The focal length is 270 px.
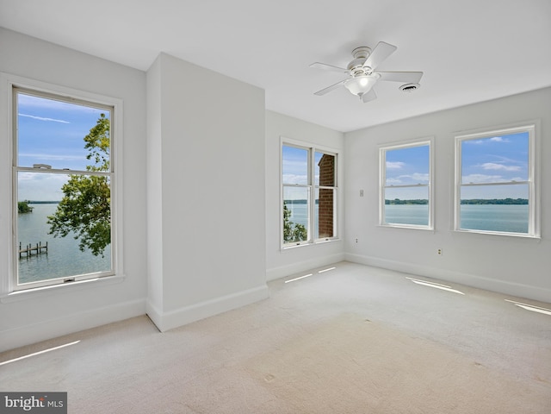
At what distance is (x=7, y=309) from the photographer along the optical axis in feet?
7.79

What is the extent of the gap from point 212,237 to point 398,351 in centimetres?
217

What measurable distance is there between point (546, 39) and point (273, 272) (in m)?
4.18

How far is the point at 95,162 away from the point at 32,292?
137cm

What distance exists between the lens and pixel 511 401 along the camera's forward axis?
180 centimetres

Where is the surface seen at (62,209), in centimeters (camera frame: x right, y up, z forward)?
(-216, -2, 272)

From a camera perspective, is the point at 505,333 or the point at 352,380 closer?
the point at 352,380

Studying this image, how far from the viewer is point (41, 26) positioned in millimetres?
2312

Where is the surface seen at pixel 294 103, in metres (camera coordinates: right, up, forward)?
(0.30, 1.59, 4.15)

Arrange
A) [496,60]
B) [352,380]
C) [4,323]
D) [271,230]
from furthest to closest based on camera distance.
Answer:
[271,230], [496,60], [4,323], [352,380]

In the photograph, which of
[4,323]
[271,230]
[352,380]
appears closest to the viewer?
[352,380]

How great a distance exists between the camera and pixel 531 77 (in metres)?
3.21

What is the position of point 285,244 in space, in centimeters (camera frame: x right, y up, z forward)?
(18, -67, 481)

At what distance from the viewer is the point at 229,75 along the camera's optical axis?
3217 millimetres

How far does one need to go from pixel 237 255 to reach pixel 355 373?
182 centimetres

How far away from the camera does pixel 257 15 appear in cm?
220

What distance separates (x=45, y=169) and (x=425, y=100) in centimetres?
483

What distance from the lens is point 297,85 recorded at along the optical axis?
11.5 feet

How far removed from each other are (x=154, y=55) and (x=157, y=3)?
81 cm

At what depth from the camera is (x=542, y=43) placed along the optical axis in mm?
2527

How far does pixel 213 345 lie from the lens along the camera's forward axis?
248cm

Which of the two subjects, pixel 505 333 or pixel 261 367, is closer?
pixel 261 367
